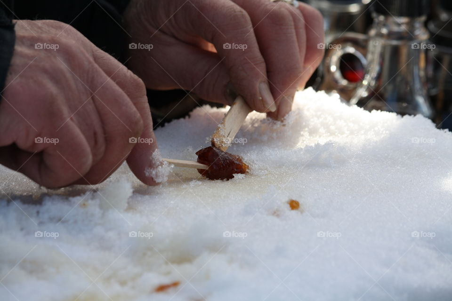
The wooden stick @ (230, 124) is at a depth of 40.6 centimeters.
To grasp the wooden stick @ (230, 124), the gripper must open about 1.1 centimeters.
